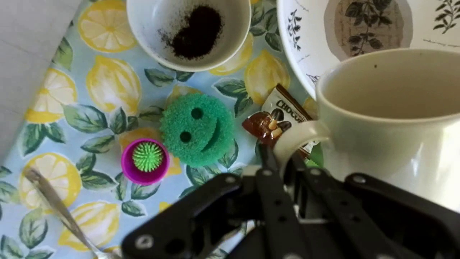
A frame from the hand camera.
What does the green smiley sponge measure across? Use a full sentence.
=> Edge to edge, the green smiley sponge spans 95 millimeters.
If you measured straight from the wide patterned bowl at (305, 36) to the small bowl at (154, 21) with a ruler, what would you get? Use a full sentence.
=> The estimated distance from the small bowl at (154, 21) to the wide patterned bowl at (305, 36) is 201 millimeters.
Measure how far the mug at (381, 154) and the magenta cup at (125, 167) are from each other. Use a full sentence.
=> The segment joining the mug and the magenta cup has a length of 293 millimeters.
Please tell me the depth of the magenta cup as seen from the camera. Use a full sentence.
=> From where the picture was taken, the magenta cup is about 334 millimeters away.
Could you tell me whether the magenta cup would fit into a gap 30 millimeters wide?
=> nope
